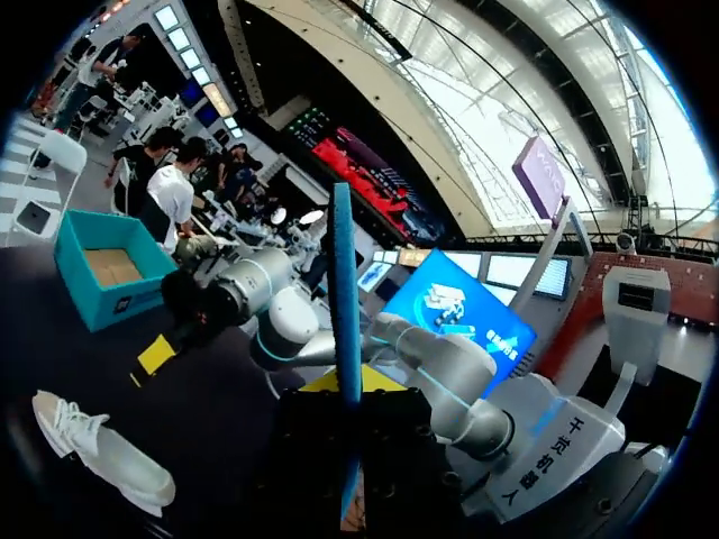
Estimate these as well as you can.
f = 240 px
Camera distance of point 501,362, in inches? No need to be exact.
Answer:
53in.
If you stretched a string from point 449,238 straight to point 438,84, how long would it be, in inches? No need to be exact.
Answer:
177in.
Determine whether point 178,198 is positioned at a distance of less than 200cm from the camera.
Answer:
Yes.
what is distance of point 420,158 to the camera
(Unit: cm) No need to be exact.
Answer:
562cm.
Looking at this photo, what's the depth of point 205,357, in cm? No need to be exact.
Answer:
61cm.
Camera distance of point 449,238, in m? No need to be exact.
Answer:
6.85m.
